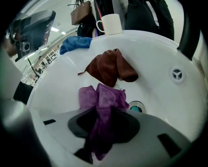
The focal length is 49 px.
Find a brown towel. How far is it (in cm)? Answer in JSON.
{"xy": [111, 68], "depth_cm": 14.5}
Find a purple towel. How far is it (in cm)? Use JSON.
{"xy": [104, 97], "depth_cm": 9.9}
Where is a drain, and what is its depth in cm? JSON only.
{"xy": [138, 106], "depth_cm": 11.5}
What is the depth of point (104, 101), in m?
0.096
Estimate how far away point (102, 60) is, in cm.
15.2
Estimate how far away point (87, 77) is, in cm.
18.7
